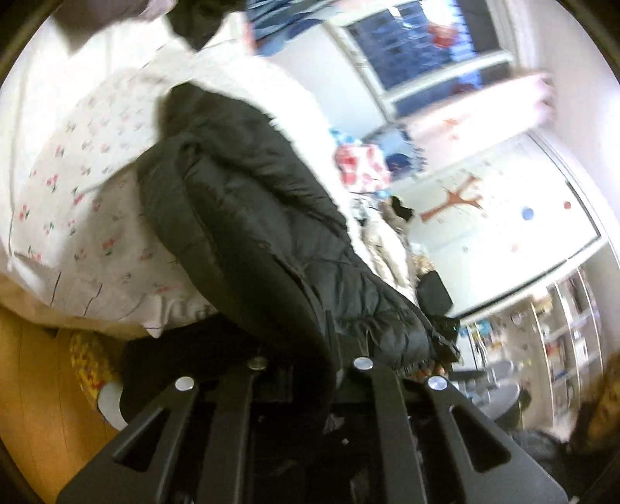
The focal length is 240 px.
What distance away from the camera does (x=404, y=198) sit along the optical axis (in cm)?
201.4

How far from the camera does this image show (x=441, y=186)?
1.813 meters

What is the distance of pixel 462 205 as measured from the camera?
1.658 meters

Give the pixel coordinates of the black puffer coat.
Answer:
[248,216]

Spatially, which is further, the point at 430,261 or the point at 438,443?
the point at 430,261

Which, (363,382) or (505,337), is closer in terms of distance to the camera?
(363,382)

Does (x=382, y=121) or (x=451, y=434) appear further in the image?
(x=382, y=121)

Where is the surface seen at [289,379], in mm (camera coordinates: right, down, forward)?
(-8, 45, 83)

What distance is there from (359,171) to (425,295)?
976mm

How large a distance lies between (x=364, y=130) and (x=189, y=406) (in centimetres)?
180.0

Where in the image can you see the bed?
(58, 128)

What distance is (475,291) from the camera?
1446 mm

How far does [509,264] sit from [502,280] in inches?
5.32

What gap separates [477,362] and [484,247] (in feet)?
2.811

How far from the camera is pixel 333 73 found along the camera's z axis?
1098 mm

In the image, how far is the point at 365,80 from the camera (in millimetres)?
1148

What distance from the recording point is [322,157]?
3.500 ft

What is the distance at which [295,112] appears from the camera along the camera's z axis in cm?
93.2

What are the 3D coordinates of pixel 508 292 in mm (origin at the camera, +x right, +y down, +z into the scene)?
(1415, 221, 1271)
